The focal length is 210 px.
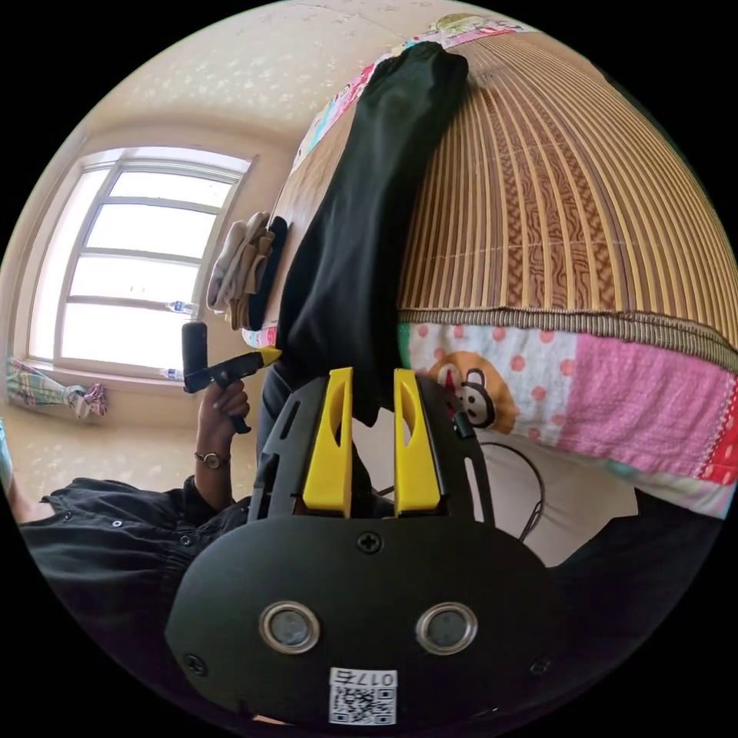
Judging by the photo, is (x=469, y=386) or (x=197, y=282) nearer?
(x=469, y=386)

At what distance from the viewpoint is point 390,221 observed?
0.176 meters

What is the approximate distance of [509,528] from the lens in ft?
1.934

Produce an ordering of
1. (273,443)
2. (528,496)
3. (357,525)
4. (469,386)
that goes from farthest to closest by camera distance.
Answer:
1. (528,496)
2. (469,386)
3. (273,443)
4. (357,525)

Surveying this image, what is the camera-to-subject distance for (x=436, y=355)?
16.7 cm

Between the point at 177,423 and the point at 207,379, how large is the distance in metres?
1.735

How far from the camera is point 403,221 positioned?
17.9 cm

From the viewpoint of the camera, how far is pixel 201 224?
122.5cm

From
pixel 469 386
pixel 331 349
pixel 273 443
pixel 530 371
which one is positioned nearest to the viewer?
pixel 273 443

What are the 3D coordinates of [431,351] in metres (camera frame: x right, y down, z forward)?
(0.051, -0.020, 0.169)

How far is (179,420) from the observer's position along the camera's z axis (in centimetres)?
133.6

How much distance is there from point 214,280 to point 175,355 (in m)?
1.384

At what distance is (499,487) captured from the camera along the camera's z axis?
0.663 meters

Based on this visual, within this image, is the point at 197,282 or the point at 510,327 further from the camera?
the point at 197,282

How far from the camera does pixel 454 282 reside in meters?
0.149

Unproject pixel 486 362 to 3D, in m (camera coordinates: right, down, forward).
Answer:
(0.081, -0.010, 0.134)

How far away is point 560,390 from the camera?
0.309ft

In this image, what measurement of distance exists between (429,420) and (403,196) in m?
0.220

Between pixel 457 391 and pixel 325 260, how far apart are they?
0.241 m

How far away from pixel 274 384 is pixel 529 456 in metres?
0.836

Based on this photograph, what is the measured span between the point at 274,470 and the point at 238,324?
74.0 centimetres

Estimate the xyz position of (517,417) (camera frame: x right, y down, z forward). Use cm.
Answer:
(10.4, 2.9, 12.7)

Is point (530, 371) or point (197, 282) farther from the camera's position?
point (197, 282)
